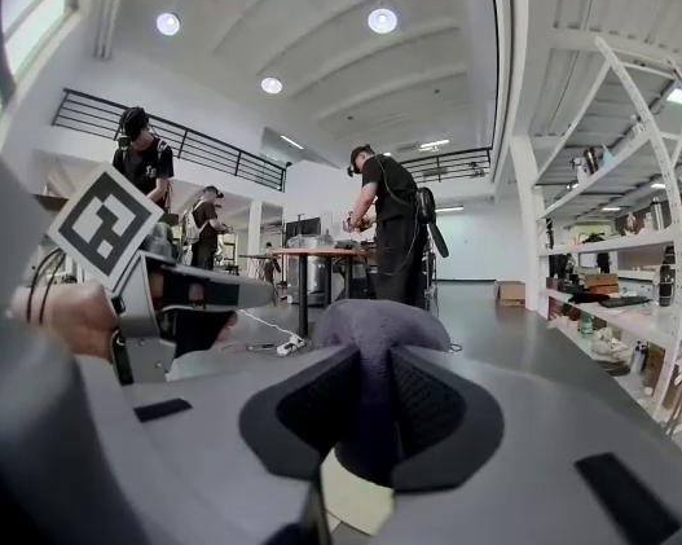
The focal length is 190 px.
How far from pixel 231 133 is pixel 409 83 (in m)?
5.126

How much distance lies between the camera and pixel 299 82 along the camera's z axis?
402.1cm

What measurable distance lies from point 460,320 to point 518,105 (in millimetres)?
2497

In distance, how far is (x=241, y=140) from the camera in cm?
453.5

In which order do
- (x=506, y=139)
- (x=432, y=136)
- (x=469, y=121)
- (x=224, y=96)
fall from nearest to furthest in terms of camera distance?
(x=506, y=139), (x=224, y=96), (x=469, y=121), (x=432, y=136)

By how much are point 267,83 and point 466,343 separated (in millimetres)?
6211

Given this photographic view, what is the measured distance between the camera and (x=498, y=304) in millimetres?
2199

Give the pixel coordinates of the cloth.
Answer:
(379, 344)

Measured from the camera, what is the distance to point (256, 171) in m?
4.979

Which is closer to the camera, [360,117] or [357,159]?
[357,159]

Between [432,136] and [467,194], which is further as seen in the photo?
[432,136]

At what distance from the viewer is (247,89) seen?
12.801 ft

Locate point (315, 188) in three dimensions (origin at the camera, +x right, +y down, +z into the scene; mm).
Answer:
(-723, -2181, 4831)

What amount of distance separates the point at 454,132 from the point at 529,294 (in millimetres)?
6748

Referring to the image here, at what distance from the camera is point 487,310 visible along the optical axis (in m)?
2.052

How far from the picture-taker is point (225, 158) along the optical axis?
13.766 ft

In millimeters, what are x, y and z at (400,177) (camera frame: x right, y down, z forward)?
(414, -675, 1241)

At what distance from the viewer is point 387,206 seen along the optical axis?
1275mm
